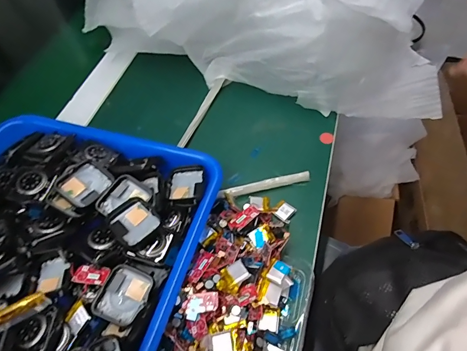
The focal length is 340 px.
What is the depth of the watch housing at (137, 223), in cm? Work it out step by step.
Edge pixels: (121, 206), (152, 241)
Physical span ≈ 4.1 cm
Apparent span = sqrt((152 - 121)^2 + (241 - 206)^2) = 47 px
Depth = focal length * physical span / apparent span = 340 * 4.1 / 47 = 29.7 cm
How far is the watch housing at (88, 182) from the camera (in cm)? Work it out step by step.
Edge pixels: (68, 201), (101, 167)
Physical span ≈ 4.3 cm
Apparent span = sqrt((101 - 68)^2 + (201 - 167)^2) = 47 px
Depth = focal length * physical span / apparent span = 340 * 4.3 / 47 = 31.1 cm
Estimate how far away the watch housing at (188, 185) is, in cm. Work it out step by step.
Edge pixels: (186, 167), (186, 204)
Physical span ≈ 3.6 cm
Apparent span = 204 - 167 = 37 px
Depth = focal length * physical span / apparent span = 340 * 3.6 / 37 = 33.1 cm
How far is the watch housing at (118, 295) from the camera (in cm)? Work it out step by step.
Edge pixels: (140, 270), (108, 321)
Physical span ≈ 4.8 cm
Apparent span = sqrt((140 - 108)^2 + (321 - 270)^2) = 60 px
Depth = focal length * physical span / apparent span = 340 * 4.8 / 60 = 27.2 cm
